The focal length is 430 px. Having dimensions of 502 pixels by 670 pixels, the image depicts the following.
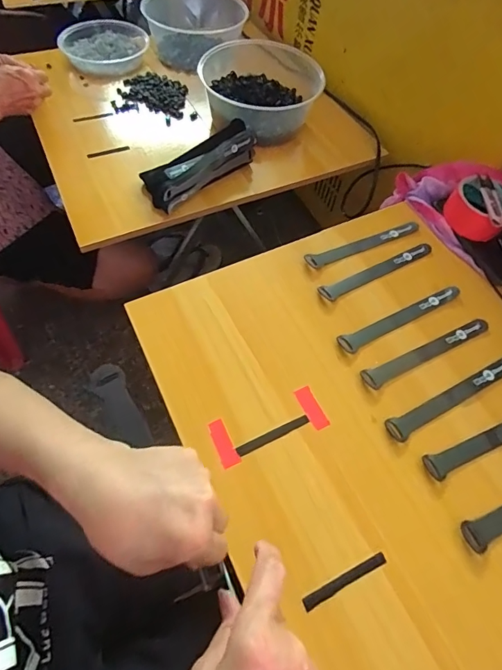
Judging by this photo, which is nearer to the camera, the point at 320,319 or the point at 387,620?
the point at 387,620

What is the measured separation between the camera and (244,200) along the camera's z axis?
0.716m

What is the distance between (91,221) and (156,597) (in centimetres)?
79.2

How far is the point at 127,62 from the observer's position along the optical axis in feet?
2.881

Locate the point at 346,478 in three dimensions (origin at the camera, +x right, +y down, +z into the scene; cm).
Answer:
(9.8, 14.0, 45.8)

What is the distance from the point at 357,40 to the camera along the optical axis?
0.813 metres

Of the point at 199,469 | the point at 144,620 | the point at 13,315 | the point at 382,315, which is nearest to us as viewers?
the point at 199,469

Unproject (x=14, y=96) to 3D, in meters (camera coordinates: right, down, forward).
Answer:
(-0.407, -0.416, 0.691)

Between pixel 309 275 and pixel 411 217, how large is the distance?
0.686 feet

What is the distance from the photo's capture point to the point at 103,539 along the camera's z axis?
0.309m

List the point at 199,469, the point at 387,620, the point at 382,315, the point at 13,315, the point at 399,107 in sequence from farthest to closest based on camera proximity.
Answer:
the point at 13,315 > the point at 399,107 > the point at 382,315 > the point at 387,620 > the point at 199,469

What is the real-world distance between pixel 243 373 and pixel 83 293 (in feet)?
1.980

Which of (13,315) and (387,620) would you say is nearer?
(387,620)

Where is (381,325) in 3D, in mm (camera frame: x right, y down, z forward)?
(166, -17, 545)

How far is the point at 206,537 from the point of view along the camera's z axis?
1.019ft

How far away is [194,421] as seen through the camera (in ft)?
1.555

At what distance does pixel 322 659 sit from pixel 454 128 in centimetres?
86.4

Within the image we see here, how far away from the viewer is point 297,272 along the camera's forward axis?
57.3 cm

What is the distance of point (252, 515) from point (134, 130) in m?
0.768

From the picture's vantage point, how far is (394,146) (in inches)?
35.28

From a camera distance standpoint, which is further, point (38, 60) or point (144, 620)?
point (38, 60)

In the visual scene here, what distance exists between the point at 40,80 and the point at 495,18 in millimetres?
768

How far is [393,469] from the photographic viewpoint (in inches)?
18.27
